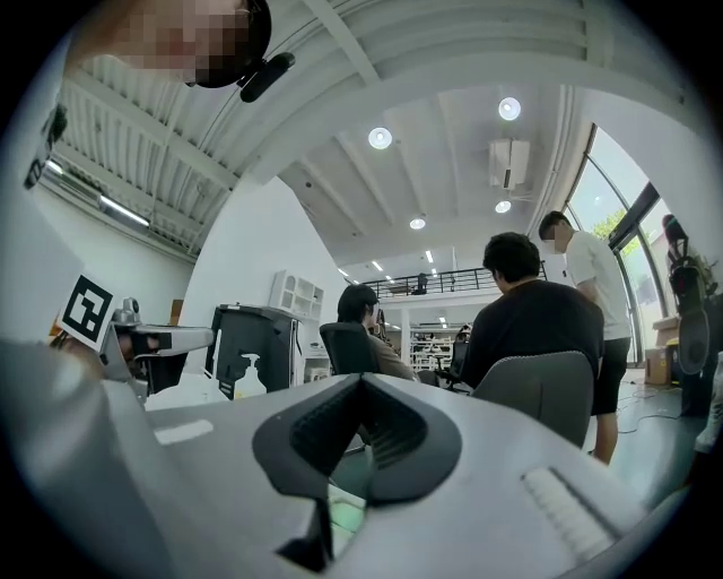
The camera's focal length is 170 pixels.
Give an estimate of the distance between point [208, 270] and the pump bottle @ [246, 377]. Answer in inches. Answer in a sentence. A straight line from point [208, 270] to the pump bottle @ [246, 377] would be 47.4 inches long.
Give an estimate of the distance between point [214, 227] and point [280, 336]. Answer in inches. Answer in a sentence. A straight line from point [214, 227] to point [280, 336] would be 43.6 inches long.
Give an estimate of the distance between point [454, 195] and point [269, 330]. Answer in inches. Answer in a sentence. A straight line from point [454, 195] to point [269, 330] would be 223.4 inches long.
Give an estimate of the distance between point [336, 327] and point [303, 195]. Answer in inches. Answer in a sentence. A straight line from point [336, 327] to point [303, 195] would be 227.2 inches long.
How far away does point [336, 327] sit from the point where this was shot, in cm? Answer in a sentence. From the lens, point [336, 327] is about 84.7 centimeters away.
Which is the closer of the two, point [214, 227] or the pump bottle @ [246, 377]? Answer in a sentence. Looking at point [214, 227] and the pump bottle @ [246, 377], the camera sits closer to the pump bottle @ [246, 377].
